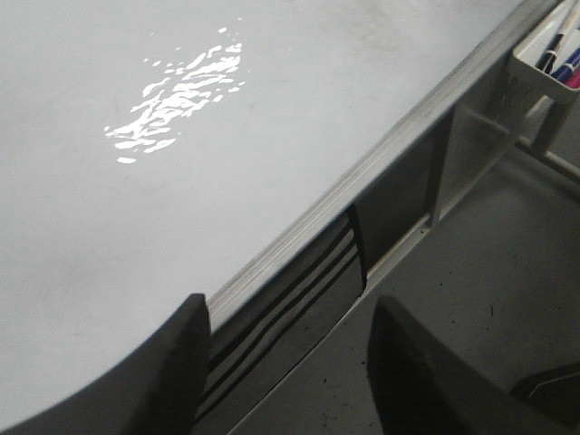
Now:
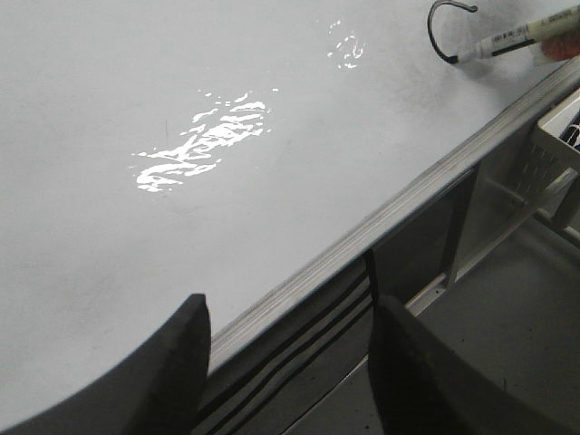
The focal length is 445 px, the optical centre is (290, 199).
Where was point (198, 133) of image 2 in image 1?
[152, 106]
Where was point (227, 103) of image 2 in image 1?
[179, 71]
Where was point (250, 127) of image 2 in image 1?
[208, 94]
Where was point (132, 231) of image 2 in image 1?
[96, 218]
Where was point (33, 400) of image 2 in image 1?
[21, 395]
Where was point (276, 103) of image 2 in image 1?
[234, 65]
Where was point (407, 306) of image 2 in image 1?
[393, 249]
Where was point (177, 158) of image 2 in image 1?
[132, 135]
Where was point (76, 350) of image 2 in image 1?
[57, 342]
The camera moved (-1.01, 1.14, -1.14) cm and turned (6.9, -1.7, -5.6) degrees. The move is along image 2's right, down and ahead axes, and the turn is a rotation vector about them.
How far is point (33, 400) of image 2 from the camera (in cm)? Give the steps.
Same point in image 1: (21, 395)
Lens distortion: small
Corrected for the turn = (21, 395) rotated by (-6.9, 1.7, 5.6) degrees = (2, 430)
Disparity in x = 2 - 33 = -31 px
Pixels from centre = 2 - 290 = -288 px
Depth = (focal length * move right - pixels from centre * move ahead) / disparity = (445 * (-1.01) - (-288) * (-1.14)) / (-31) = (-449.45 - 328.32) / (-31) = -777.77 / (-31) = 25.1 cm
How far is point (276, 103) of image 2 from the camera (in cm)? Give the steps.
Same point in image 1: (234, 65)
Lens distortion: small
Corrected for the turn = (234, 65) rotated by (-6.9, 1.7, 5.6) degrees = (259, 118)
Disparity in x = 259 - 276 = -17 px
Pixels from centre = 259 - 290 = -31 px
Depth = (focal length * move right - pixels from centre * move ahead) / disparity = (445 * (-1.01) - (-31) * (-1.14)) / (-17) = (-449.45 - 35.34) / (-17) = -484.79 / (-17) = 28.5 cm
